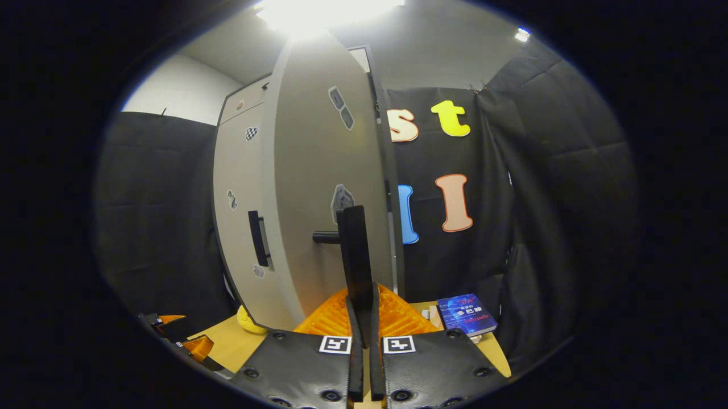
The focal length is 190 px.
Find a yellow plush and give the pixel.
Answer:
(247, 321)

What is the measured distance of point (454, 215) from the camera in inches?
33.50

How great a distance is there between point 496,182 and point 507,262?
512 mm

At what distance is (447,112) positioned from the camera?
833 millimetres

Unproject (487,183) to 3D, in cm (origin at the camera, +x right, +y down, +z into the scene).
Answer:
(65.0, -15.2, 80.9)

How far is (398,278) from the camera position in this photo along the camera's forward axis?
1.164 ft

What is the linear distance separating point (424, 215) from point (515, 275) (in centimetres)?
66.6

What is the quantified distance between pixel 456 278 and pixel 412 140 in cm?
89.2

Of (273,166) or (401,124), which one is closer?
(273,166)

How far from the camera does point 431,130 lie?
857mm

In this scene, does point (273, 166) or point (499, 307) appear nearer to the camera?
point (273, 166)

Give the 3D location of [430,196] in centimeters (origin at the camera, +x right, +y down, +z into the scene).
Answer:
(32.6, -6.8, 86.6)

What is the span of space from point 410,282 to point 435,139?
879 mm

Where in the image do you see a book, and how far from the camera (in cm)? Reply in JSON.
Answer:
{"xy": [467, 316], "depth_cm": 48.4}

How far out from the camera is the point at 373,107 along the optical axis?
0.331m

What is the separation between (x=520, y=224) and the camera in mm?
689

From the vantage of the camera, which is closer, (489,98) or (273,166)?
(273,166)

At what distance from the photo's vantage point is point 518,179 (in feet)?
2.113

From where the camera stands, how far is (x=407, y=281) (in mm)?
904
